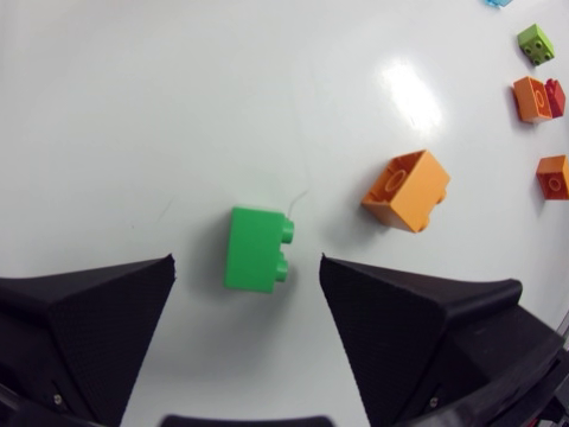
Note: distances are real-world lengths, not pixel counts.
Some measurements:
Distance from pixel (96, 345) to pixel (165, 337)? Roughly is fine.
~8 centimeters
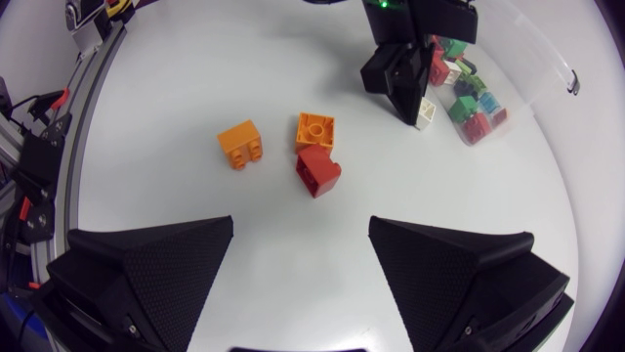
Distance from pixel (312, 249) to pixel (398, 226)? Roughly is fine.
~10 centimeters
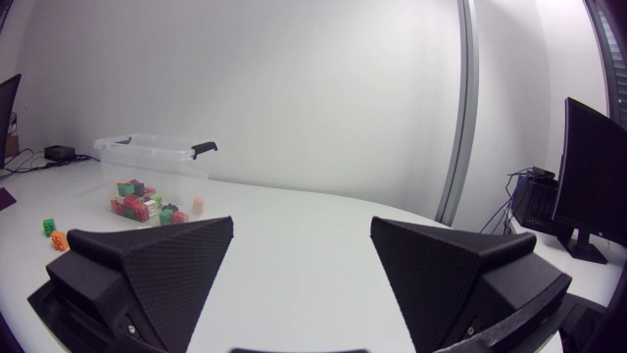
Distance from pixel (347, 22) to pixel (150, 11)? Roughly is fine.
~85 centimeters
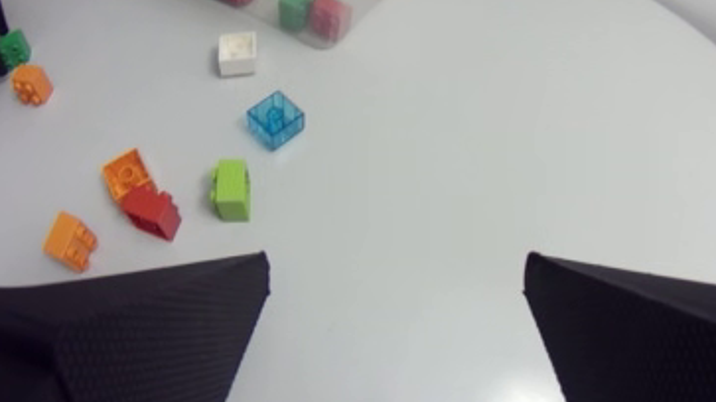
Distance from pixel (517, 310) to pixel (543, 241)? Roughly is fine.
~6 centimeters
